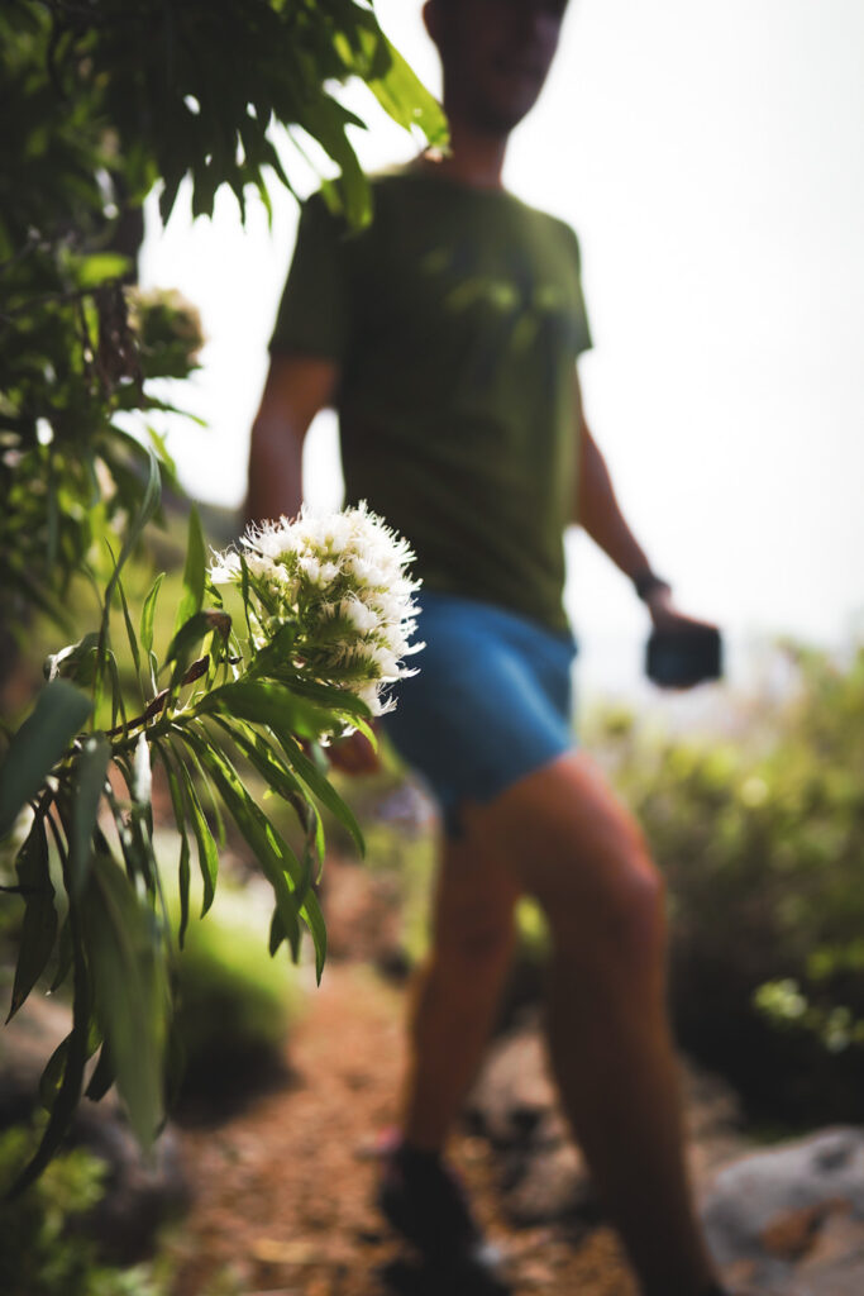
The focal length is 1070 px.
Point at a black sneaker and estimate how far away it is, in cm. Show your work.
Pixel: (433, 1211)
Opposite edges: (382, 1147), (499, 1290)
Span in pixels = √((499 - 382)² + (1290 - 1147)²) = 185 px
Real span ≈ 26.9 cm
Distance = focal length · real span / span in pixels = 1070 · 26.9 / 185 = 155.6 cm
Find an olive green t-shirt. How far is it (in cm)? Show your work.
Pixel: (449, 375)
Opposite edges: (391, 172), (520, 611)
Span in pixels = √((520 - 391)² + (611 - 172)²) = 458 px
Real span ≈ 57.7 cm
Distance = focal length · real span / span in pixels = 1070 · 57.7 / 458 = 134.8 cm
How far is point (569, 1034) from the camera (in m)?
1.243
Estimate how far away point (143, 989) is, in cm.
61.8
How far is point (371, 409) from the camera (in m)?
1.336
